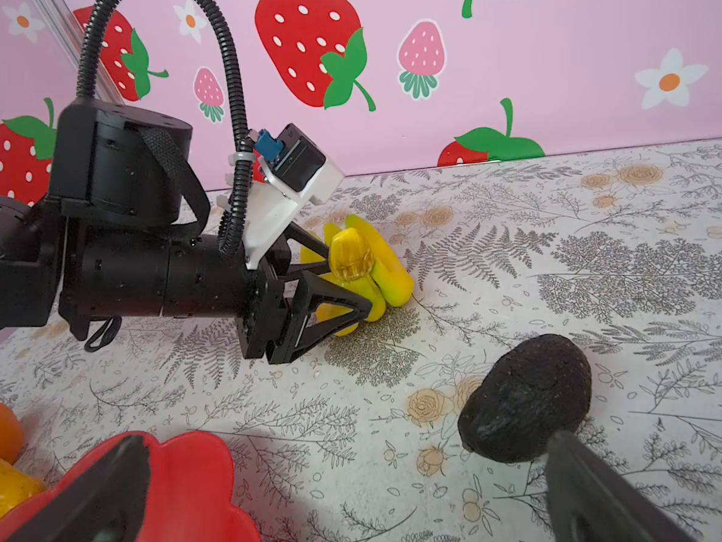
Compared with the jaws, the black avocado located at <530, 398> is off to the right.
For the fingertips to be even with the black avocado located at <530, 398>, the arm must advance 11.1 centimetres.
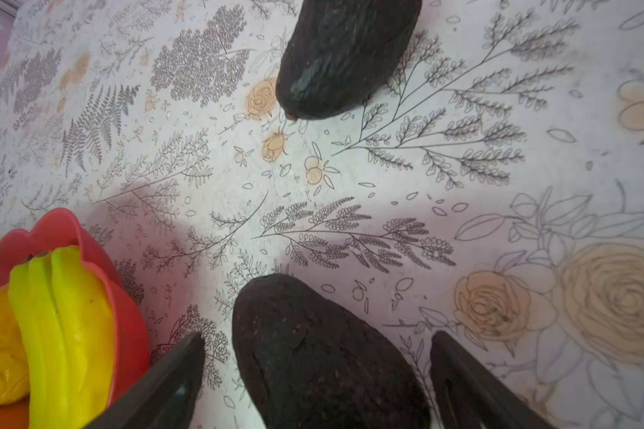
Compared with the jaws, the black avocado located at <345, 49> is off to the right.
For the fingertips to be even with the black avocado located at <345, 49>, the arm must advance 6.3 centimetres.
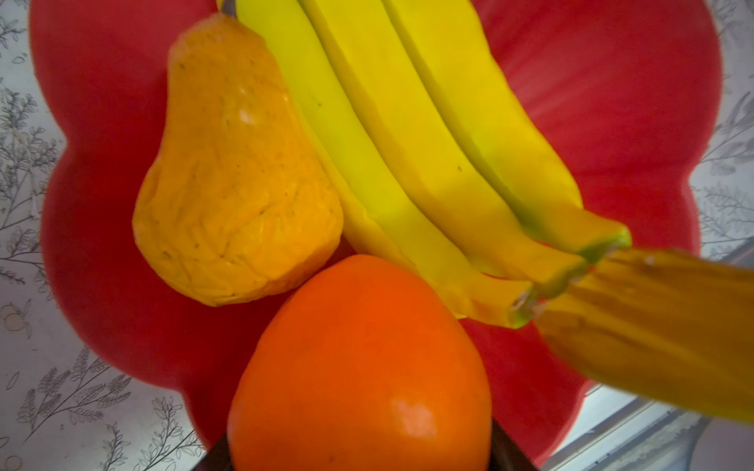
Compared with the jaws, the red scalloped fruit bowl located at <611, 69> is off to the right.
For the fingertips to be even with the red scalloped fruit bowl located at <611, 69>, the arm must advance 6.4 centimetres.
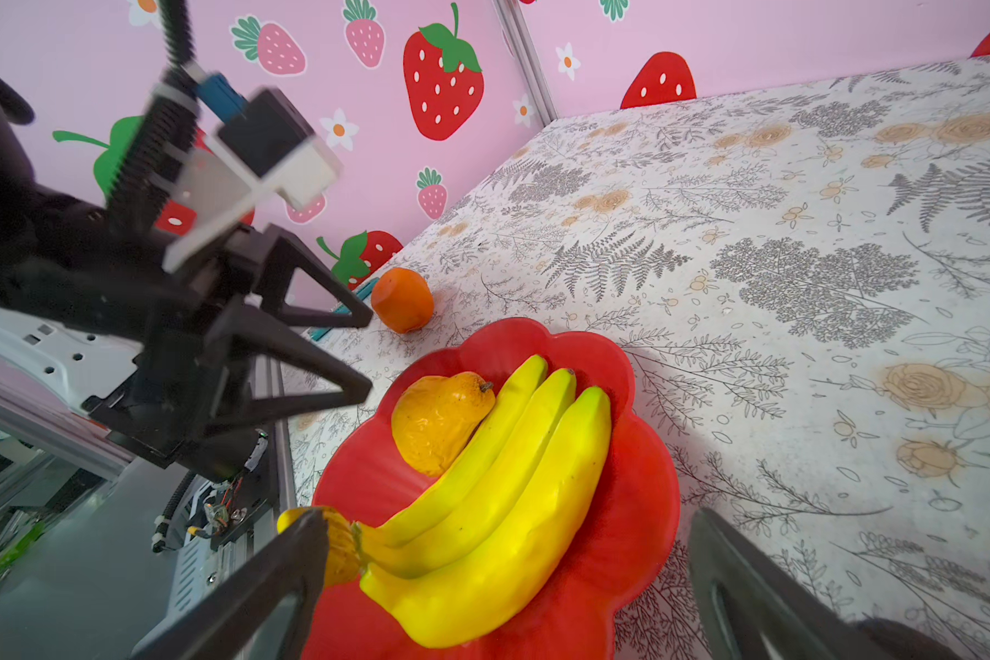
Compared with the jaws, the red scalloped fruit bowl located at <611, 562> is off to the right.
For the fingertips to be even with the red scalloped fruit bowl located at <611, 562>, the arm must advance 5.0 centimetres.
